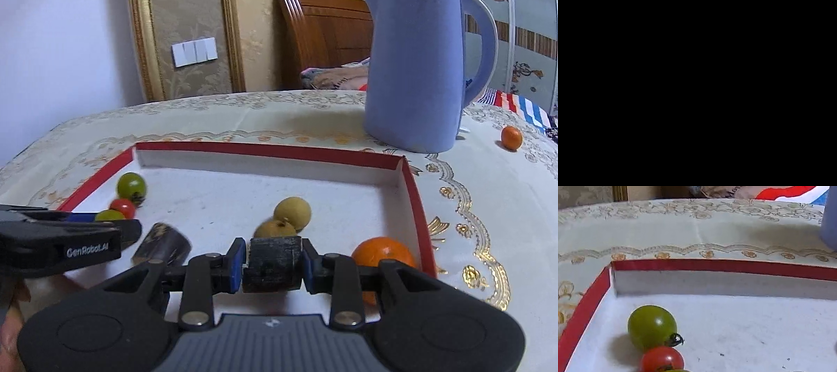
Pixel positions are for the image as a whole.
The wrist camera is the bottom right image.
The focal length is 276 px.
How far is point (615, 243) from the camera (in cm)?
35.9
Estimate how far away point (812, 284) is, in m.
0.240
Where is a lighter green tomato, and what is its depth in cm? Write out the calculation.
Pixel: (651, 327)
Edges: (629, 336), (675, 320)
Apparent span = √((675 - 629)² + (336 - 320)²) = 49 px
Actual span ≈ 3.4 cm
Depth = focal length × actual span / apparent span = 276 × 3.4 / 49 = 19.2 cm
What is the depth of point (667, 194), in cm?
112.1
